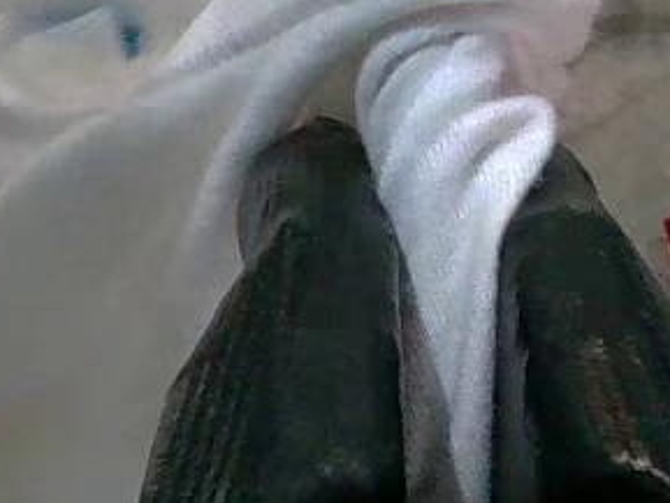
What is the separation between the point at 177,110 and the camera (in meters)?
0.108

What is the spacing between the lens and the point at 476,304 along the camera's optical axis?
0.226 feet

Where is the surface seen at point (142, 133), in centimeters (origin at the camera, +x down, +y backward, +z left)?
(-1.4, -11.3, 2.3)

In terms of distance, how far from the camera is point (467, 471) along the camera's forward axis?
0.068 meters

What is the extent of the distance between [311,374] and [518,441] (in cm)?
1.4

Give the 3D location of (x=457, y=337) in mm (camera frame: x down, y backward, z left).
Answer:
(6, -69, -9)

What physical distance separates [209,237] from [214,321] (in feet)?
0.139

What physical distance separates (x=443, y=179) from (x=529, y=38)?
0.058ft

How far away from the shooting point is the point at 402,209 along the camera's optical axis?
0.076 meters

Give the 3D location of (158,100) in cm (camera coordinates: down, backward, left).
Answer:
(-1.8, -11.1, 2.1)

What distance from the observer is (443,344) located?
0.070 meters

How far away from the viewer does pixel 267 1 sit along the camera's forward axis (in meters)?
0.095

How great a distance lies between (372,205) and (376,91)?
0.038ft

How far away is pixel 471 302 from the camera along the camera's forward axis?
0.069 metres

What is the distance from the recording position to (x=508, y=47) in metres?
0.081

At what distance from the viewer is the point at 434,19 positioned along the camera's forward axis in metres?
0.080

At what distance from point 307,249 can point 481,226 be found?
0.53 inches
